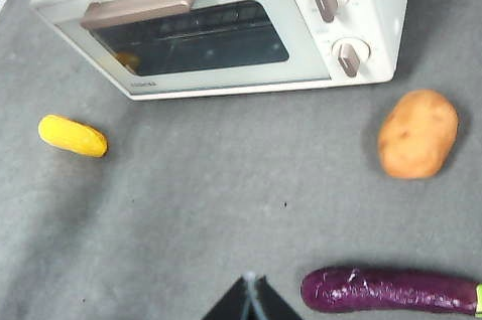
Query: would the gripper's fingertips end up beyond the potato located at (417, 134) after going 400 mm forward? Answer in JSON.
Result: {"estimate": true}
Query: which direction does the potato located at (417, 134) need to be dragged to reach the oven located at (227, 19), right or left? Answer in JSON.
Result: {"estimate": "left"}
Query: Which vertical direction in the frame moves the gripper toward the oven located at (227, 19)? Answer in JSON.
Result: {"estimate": "up"}
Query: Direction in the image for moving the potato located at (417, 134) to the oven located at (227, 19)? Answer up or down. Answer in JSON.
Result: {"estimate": "up"}
